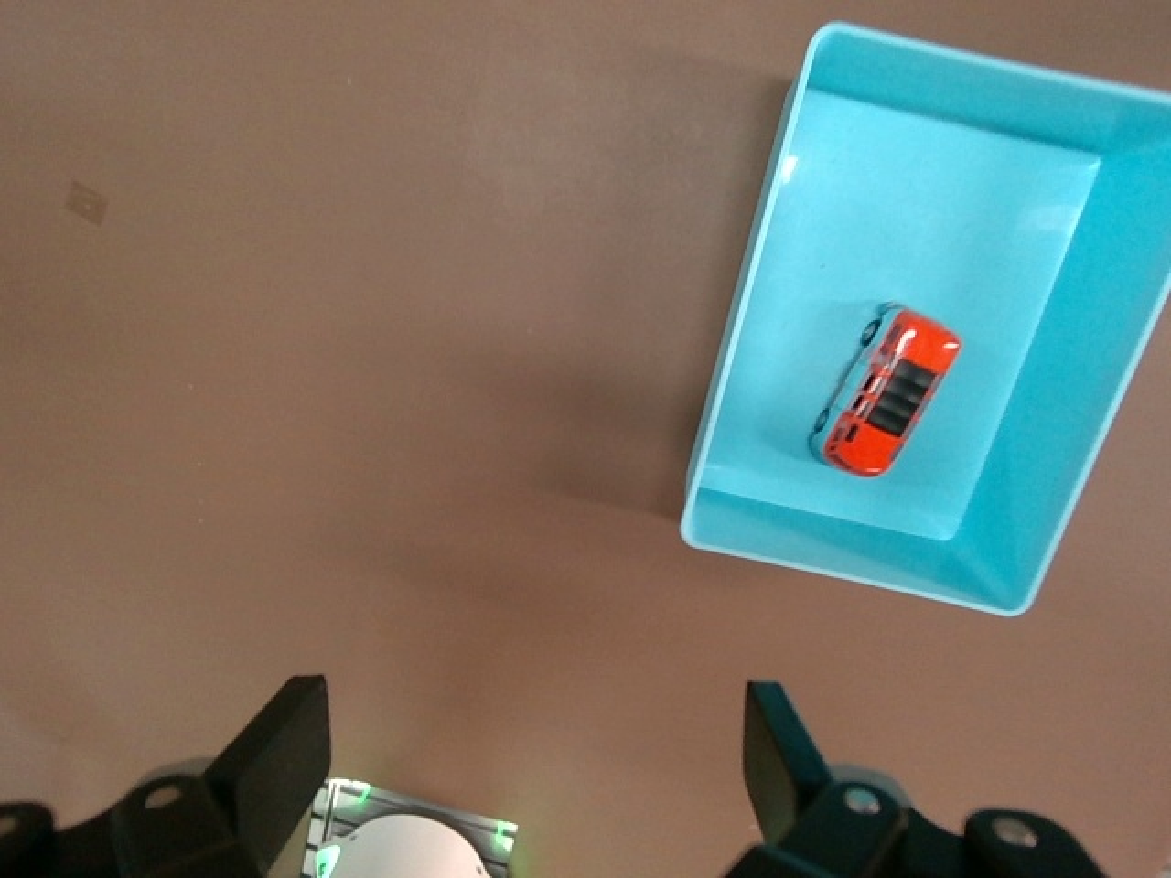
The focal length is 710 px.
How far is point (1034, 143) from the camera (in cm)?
48.3
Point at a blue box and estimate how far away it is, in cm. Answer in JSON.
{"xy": [985, 192], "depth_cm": 49.4}
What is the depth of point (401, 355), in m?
0.55
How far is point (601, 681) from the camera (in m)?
0.62
